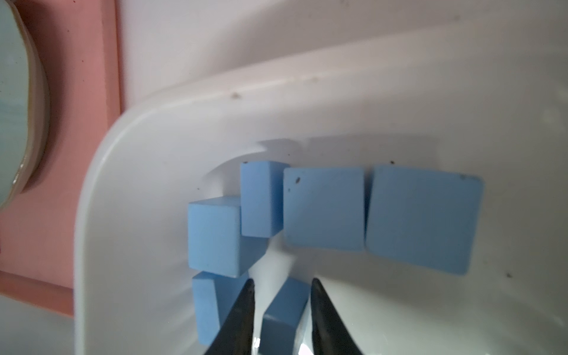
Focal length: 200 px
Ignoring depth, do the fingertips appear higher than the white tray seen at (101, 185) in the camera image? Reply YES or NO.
NO.
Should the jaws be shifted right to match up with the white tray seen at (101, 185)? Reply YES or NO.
NO.
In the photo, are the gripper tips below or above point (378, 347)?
Above.
